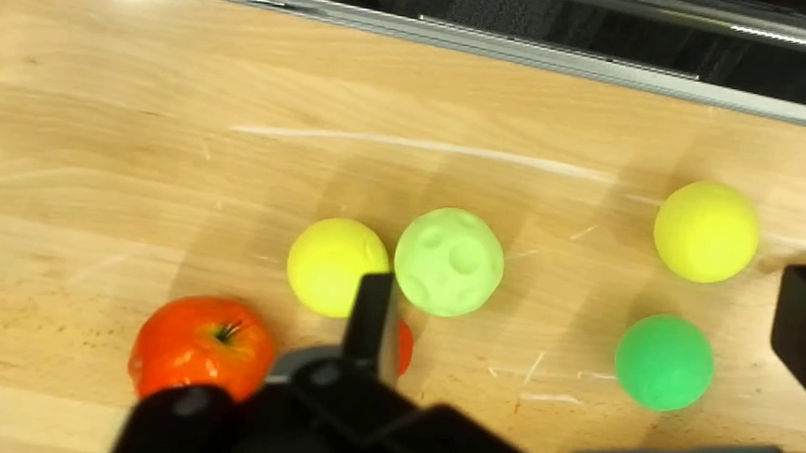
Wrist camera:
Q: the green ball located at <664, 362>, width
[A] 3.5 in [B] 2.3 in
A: B
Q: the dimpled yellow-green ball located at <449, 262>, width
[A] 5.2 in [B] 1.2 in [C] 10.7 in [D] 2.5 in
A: D
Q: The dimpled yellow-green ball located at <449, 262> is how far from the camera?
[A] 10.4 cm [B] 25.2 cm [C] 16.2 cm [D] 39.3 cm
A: D
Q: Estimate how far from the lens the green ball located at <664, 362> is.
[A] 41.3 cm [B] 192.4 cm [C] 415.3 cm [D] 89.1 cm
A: A
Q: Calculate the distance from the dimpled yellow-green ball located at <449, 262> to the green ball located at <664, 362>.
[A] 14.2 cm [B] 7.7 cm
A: A
